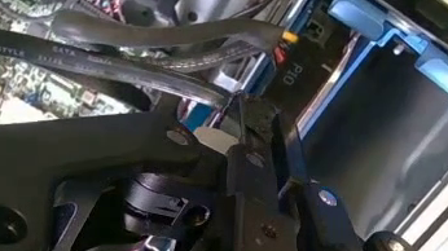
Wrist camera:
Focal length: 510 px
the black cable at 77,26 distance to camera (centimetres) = 15
